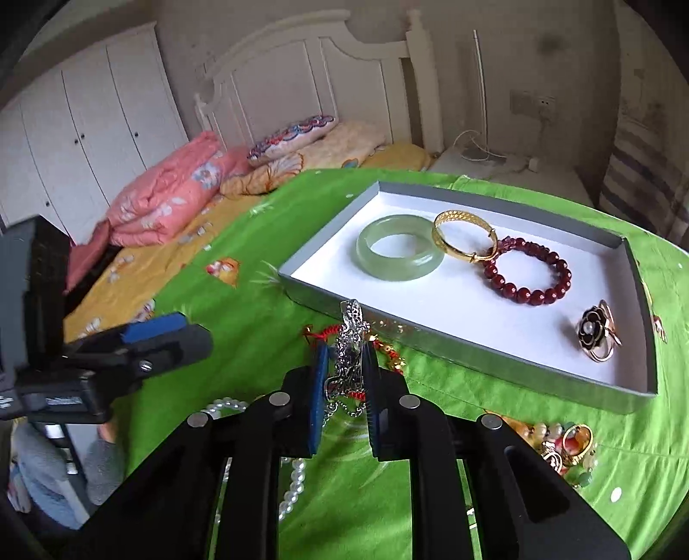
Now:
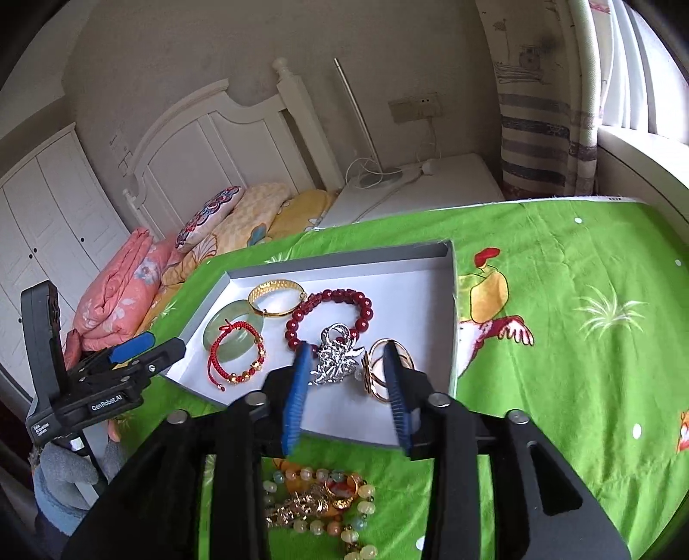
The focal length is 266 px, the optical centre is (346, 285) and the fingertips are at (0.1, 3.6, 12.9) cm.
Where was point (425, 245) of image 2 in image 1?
[607, 232]
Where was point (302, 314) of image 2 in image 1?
[498, 254]
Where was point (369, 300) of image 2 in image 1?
[563, 262]
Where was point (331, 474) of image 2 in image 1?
[564, 429]
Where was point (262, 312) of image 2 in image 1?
[441, 239]
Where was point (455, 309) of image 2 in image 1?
[643, 296]
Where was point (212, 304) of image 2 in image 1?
[357, 211]
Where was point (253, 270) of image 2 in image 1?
[416, 190]
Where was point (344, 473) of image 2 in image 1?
[578, 426]
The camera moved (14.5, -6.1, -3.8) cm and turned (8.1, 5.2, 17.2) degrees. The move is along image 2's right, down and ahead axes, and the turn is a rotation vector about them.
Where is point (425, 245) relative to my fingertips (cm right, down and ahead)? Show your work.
Same point in image 1: (607, 232)
Lens distortion: too large to triangulate
Estimated depth: about 22.6 cm
Right of the camera: about 7.0 cm
Down from the camera: about -3.5 cm
Offset = (right, down, depth) - fingertips = (7.0, -3.5, 22.6) - (0.1, 3.6, 12.9) = (6.9, -7.1, 9.7) cm
If I closed now, would that point be between the fingertips? no
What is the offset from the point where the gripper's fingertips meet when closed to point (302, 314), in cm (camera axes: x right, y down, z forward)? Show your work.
Same point in image 1: (498, 254)
Lens distortion: too large to triangulate
Estimated depth: about 25.4 cm
Right of the camera = (x - centre x) * depth / focal length = (302 - 346) * 25.4 / 266 = -4.2 cm
Down from the camera = (y - centre y) * depth / focal length = (314 - 285) * 25.4 / 266 = 2.8 cm
Offset = (right, down, depth) - fingertips = (-4.2, 2.8, 25.4) - (0.1, 3.6, 12.9) = (-4.3, -0.8, 12.5) cm
If I closed now, would that point be between the fingertips? no
